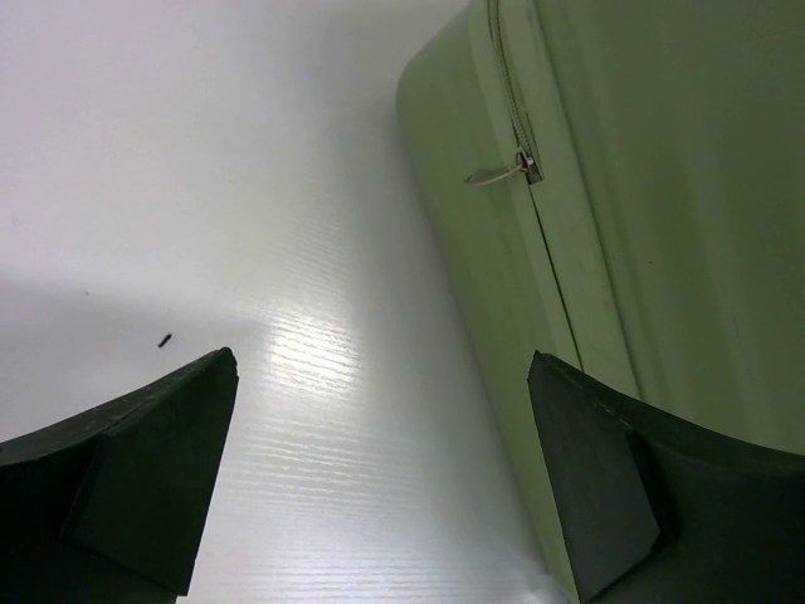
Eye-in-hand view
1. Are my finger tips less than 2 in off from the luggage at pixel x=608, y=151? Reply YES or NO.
NO
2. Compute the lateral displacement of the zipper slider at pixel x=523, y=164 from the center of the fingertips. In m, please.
Should be 0.062 m to the right.
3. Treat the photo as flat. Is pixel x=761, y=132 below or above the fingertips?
In the photo, pixel x=761, y=132 is above the fingertips.
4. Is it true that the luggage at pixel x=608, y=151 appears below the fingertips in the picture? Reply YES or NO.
NO.
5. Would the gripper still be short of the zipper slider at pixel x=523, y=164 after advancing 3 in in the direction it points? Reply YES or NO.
YES
